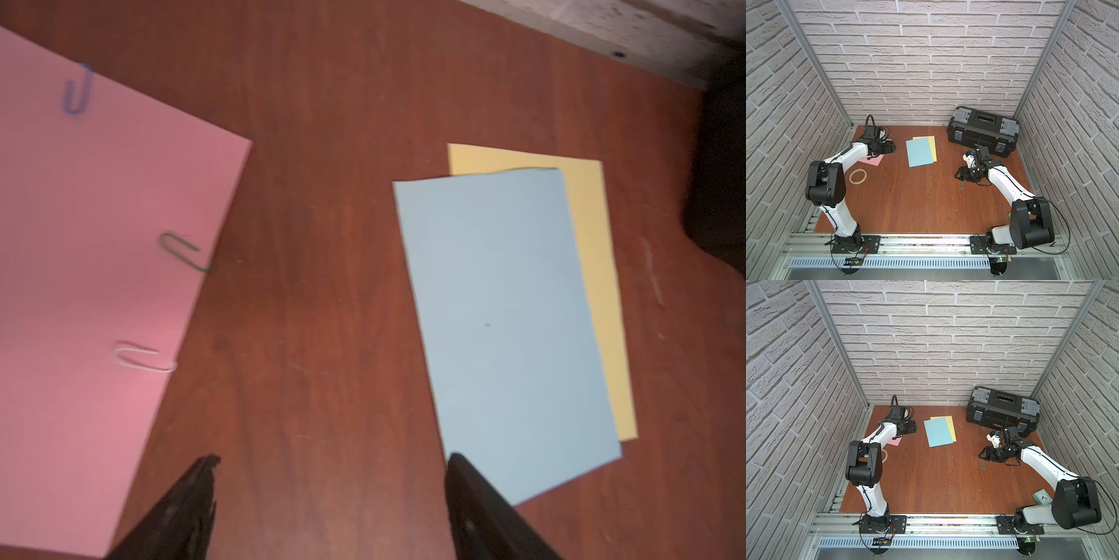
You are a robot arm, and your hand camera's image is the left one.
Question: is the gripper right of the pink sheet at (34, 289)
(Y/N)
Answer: Y

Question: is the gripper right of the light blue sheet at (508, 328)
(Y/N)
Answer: N

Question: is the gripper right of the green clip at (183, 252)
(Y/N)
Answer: Y

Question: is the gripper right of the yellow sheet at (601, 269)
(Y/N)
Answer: N

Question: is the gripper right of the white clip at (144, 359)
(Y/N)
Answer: Y

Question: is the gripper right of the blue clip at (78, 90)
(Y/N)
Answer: Y

